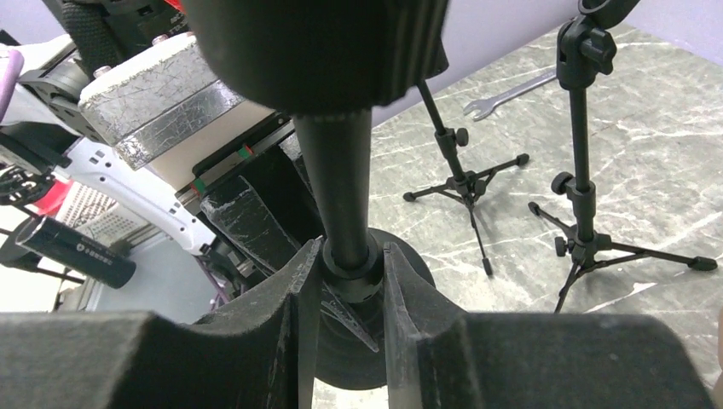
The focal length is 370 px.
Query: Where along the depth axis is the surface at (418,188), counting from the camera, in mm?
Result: 622 millimetres
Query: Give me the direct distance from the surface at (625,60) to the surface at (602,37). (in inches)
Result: 20.3 inches
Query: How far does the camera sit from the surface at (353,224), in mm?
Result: 97 millimetres
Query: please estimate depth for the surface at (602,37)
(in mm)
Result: 195 millimetres
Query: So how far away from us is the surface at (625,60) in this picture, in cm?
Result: 59.3 centimetres
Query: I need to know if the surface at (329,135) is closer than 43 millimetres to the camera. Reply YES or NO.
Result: NO
